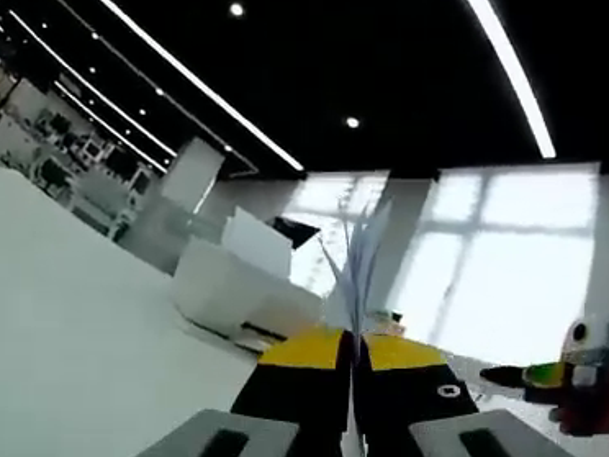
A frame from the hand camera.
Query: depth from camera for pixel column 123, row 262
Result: 74 cm
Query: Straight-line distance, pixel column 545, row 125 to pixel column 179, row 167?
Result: 538 cm
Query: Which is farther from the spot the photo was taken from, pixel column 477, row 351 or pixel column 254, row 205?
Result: pixel column 254, row 205
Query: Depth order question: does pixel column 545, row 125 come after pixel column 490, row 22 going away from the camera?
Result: yes
